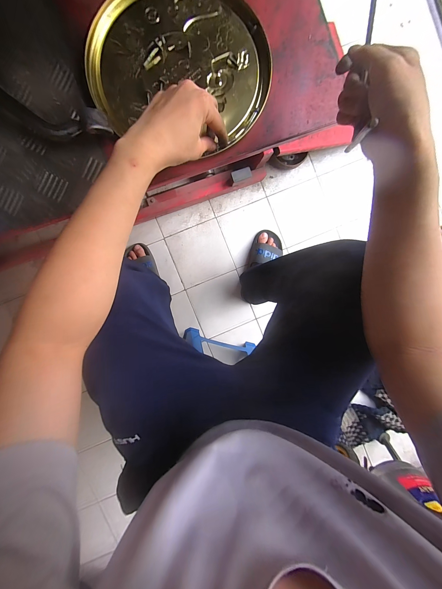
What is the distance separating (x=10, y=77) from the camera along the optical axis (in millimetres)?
266

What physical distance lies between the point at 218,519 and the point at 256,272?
20.34 inches

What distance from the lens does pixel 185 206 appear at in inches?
27.78

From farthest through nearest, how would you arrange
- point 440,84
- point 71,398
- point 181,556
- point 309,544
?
point 440,84 → point 71,398 → point 309,544 → point 181,556

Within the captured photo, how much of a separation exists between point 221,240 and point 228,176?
207mm

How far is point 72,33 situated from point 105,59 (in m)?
0.064

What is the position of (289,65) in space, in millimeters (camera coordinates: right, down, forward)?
(100, -348, 312)

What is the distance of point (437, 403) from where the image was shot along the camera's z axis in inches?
10.19

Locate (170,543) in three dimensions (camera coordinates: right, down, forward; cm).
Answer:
(-3.9, 17.6, 18.3)

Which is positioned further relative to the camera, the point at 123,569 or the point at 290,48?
the point at 290,48

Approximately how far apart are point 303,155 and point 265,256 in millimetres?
369

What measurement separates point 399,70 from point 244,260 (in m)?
0.608

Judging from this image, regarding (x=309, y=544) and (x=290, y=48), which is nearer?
(x=309, y=544)

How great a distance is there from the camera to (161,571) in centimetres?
16.9

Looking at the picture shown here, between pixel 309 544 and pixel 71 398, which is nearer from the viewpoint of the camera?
pixel 309 544

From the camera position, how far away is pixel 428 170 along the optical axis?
225mm

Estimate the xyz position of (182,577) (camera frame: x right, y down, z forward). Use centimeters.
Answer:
(-2.8, 18.5, 17.2)

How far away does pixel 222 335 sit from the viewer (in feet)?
2.693

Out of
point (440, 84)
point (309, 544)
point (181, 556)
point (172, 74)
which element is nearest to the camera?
point (181, 556)

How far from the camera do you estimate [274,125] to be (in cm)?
32.3

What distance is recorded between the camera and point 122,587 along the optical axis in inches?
5.89

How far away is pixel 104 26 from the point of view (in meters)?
0.265

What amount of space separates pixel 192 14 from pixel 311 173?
61.9cm
